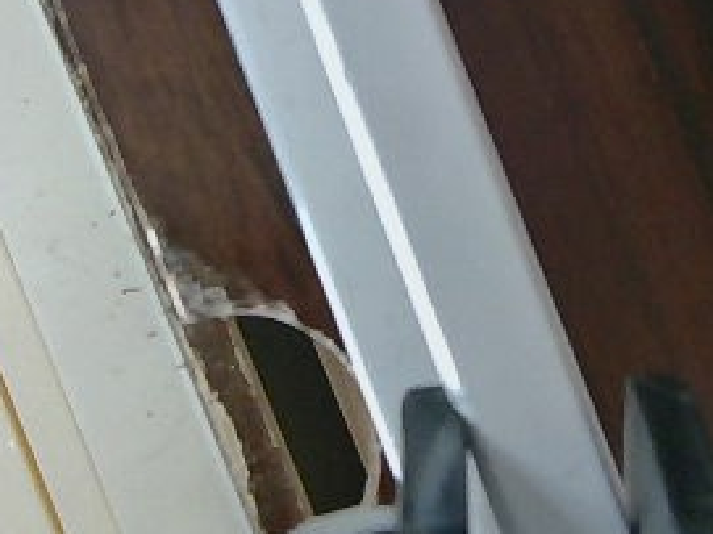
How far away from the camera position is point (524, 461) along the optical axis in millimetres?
141

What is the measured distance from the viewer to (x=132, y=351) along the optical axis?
30.1cm

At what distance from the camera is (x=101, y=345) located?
301 millimetres

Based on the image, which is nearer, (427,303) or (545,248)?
(427,303)

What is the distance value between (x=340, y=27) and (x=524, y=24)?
0.079 m

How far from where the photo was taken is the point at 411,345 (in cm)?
16.1

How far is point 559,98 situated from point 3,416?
157 millimetres

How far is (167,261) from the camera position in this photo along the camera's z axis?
0.196m

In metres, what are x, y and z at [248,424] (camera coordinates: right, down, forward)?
(-0.025, 0.036, 0.295)

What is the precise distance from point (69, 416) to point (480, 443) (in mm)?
180

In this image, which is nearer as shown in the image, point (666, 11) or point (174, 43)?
point (174, 43)

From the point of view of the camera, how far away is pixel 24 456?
0.987ft

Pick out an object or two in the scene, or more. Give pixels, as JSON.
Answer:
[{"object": "white bar", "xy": [367, 188]}]

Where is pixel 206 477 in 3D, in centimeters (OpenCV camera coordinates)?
(-3.5, 4.9, 30.1)

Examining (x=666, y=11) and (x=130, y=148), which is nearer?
(x=130, y=148)

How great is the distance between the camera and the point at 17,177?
0.301m

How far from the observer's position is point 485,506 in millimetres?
142
